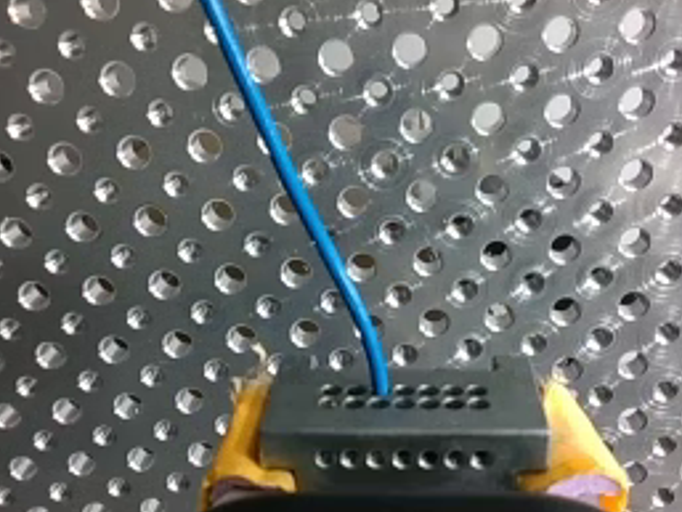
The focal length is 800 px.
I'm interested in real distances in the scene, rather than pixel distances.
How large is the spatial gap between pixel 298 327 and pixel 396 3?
99mm

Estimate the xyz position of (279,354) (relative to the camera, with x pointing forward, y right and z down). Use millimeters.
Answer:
(250, -19, 31)

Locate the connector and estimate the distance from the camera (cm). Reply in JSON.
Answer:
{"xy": [409, 428], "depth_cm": 11.2}

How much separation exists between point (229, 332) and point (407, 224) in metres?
0.065

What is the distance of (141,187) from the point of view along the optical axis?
23.6cm

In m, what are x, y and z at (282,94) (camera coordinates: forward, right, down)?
(0.224, -0.016, -0.044)

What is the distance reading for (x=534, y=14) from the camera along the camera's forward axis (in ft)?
0.697

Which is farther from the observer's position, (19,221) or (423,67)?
(19,221)

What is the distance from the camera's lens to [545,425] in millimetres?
112

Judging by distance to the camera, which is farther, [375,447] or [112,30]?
[112,30]

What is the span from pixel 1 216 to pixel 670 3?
19.6cm

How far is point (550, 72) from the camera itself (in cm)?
21.7

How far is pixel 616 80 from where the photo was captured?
0.216 meters

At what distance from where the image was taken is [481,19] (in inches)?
8.42

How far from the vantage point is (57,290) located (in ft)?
0.814

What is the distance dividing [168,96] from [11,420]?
0.121 meters

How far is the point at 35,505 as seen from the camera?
0.275m
